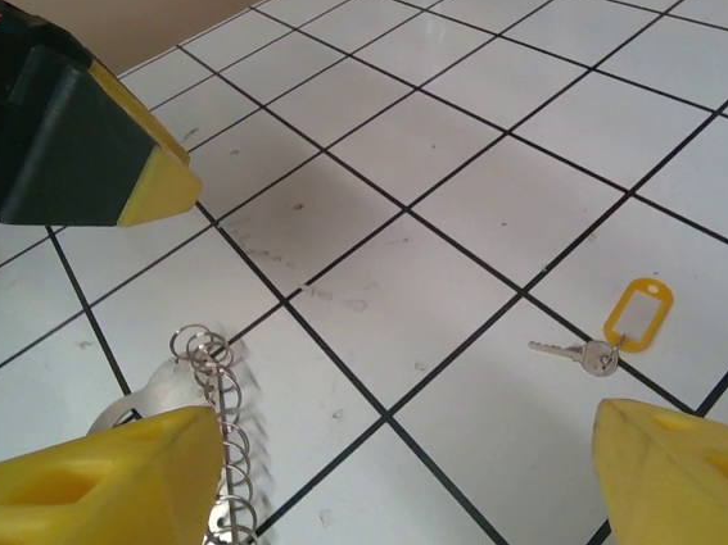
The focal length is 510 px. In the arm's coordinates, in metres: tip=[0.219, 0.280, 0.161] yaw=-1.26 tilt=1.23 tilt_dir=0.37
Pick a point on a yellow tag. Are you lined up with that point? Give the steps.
Yellow tag: at (634, 321)
Going straight down, the gripper lands: below the picture
Offset right in the picture ~ 0.097 m
Offset up in the picture ~ 0.111 m
Picture right, in the arm's axes = (cos(yaw), sin(yaw)) = (cos(-1.26), sin(-1.26)) = (0.306, -0.952)
Picture up, in the arm's axes = (-sin(yaw), cos(yaw)) = (0.952, 0.306)
Move = offset right * picture right + offset up * picture up = 0.097 * (0.306, -0.952) + 0.111 * (0.952, 0.306) = (0.135, -0.058) m
Goal = tip + move = (0.219, 0.280) + (0.135, -0.058) = (0.354, 0.222) m
Distance to move = sqrt(0.135**2 + (-0.058)**2) = 0.147 m
Lined up (within 0.02 m)? 0.147 >= 0.02, so no
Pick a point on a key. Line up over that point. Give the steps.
Key: at (597, 357)
Going straight down, the gripper lands: below the picture
Offset right in the picture ~ 0.073 m
Offset up in the picture ~ 0.093 m
Picture right, in the arm's axes = (cos(yaw), sin(yaw)) = (cos(-1.26), sin(-1.26)) = (0.306, -0.952)
Picture up, in the arm's axes = (-sin(yaw), cos(yaw)) = (0.952, 0.306)
Move = offset right * picture right + offset up * picture up = 0.073 * (0.306, -0.952) + 0.093 * (0.952, 0.306) = (0.111, -0.041) m
Goal = tip + move = (0.219, 0.280) + (0.111, -0.041) = (0.330, 0.239) m
Distance to move = sqrt(0.111**2 + (-0.041)**2) = 0.118 m
Lined up before moving (within 0.02 m)? 0.118 >= 0.02, so no
